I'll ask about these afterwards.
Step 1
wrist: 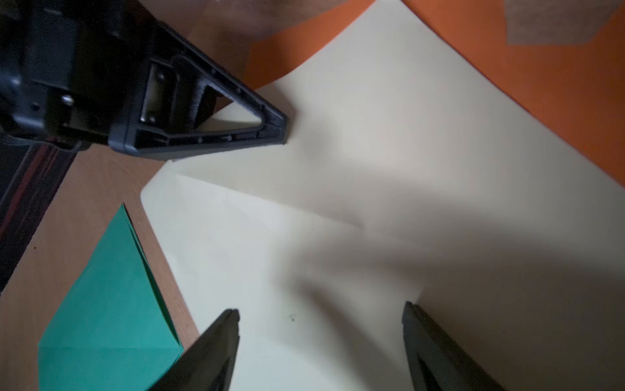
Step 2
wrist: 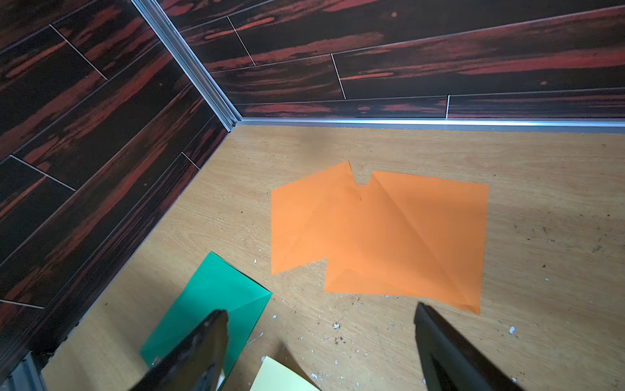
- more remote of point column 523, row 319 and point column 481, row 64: Point column 481, row 64.
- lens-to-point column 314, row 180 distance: 49 centimetres.
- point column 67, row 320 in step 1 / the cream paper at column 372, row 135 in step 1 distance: 37 centimetres.
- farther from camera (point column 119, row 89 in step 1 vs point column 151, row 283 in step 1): Point column 151, row 283 in step 1.
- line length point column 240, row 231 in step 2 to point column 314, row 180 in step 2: 19 centimetres.
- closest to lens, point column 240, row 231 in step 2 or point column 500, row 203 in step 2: Point column 500, row 203 in step 2.
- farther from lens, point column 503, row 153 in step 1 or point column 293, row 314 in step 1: Point column 293, row 314 in step 1.
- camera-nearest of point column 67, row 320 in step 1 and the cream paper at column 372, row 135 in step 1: The cream paper at column 372, row 135 in step 1.
